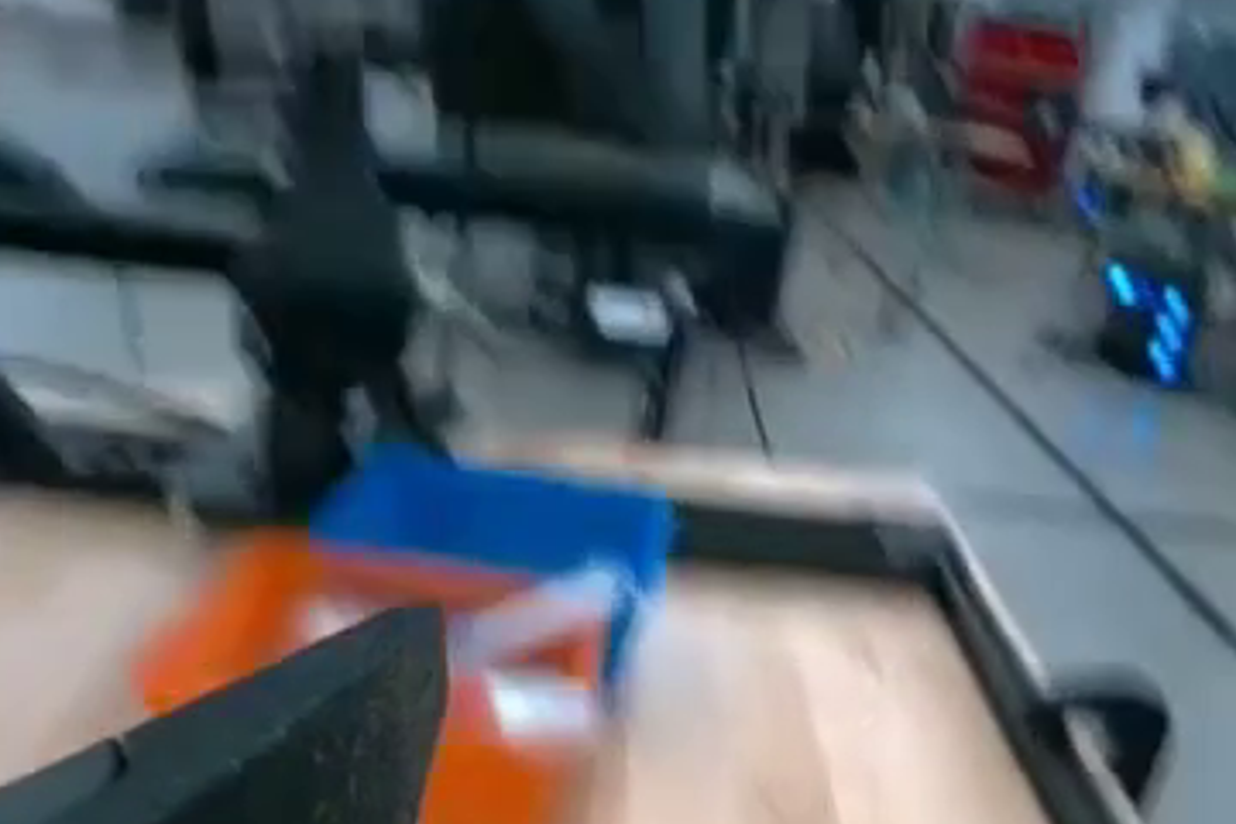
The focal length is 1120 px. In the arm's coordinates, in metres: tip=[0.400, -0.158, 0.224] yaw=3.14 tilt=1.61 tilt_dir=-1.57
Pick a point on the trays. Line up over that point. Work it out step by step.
Trays: pixel (252, 592)
Spot straight below the gripper: below the image
Offset right in the image ≈ -0.182 m
Offset up in the image ≈ 0.316 m
Image right, in the arm's axes = (cos(yaw), sin(yaw)) = (cos(3.14), sin(3.14)) = (-1.000, 0.002)
Image up, in the arm's axes = (-sin(yaw), cos(yaw)) = (-0.002, -1.000)
Move = offset right · image right + offset up · image up = -0.182 · (-1.000, 0.002) + 0.316 · (-0.002, -1.000) = (0.181, -0.316) m
Target = tip + move = (0.400, -0.158) + (0.181, -0.316) = (0.581, -0.474) m
Distance to move = √(0.181² + (-0.316)²) = 0.364 m
Lined up already (within 0.02 m)? 0.364 ≥ 0.02, so no
